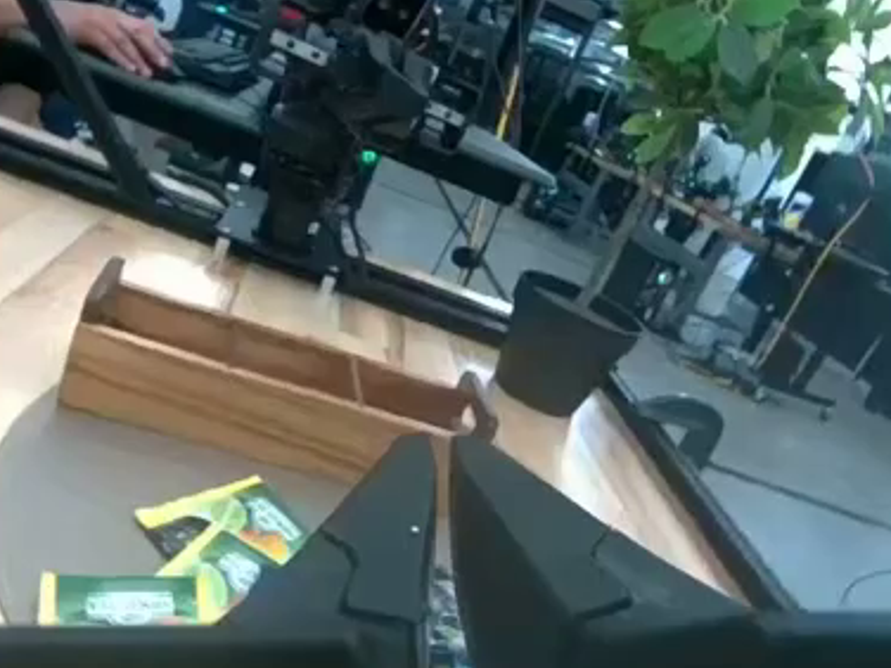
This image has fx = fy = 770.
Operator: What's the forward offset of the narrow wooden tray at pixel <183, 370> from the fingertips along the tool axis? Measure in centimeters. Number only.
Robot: 28.5
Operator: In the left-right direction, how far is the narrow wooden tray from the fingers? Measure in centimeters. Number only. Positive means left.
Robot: 11.4
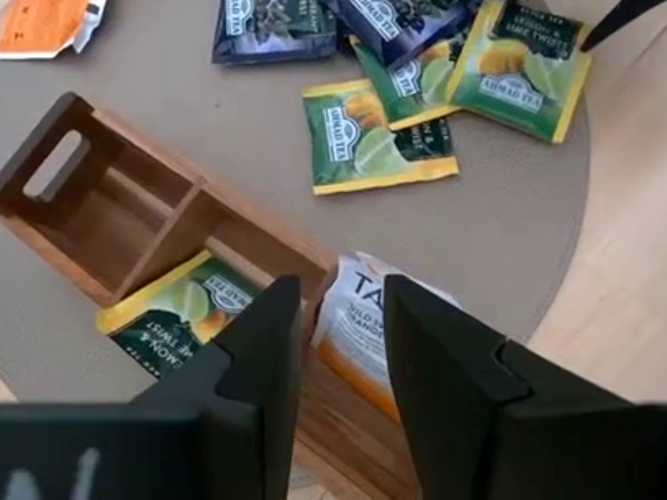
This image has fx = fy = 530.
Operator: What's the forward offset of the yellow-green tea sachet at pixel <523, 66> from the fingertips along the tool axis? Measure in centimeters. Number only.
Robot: 19.5
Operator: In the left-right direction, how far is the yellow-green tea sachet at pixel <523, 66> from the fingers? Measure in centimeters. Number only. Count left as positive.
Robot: -11.1
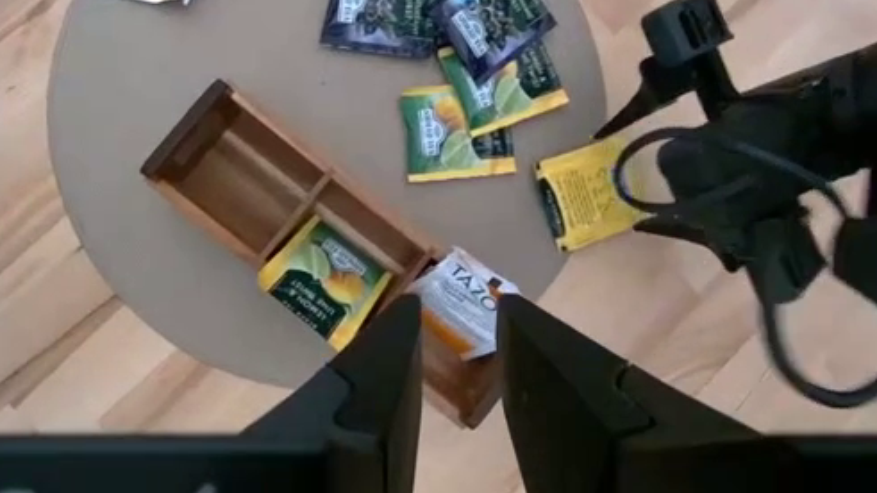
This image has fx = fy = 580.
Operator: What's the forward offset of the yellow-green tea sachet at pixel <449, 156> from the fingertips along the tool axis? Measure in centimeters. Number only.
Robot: 29.1
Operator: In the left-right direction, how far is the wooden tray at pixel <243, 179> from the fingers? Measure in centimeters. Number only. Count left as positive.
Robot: 11.9
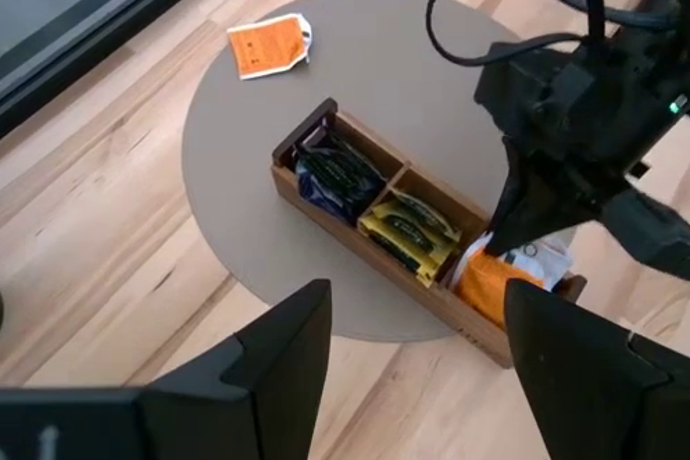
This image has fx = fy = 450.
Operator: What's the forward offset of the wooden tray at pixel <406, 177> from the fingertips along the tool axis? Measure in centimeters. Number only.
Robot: 25.9
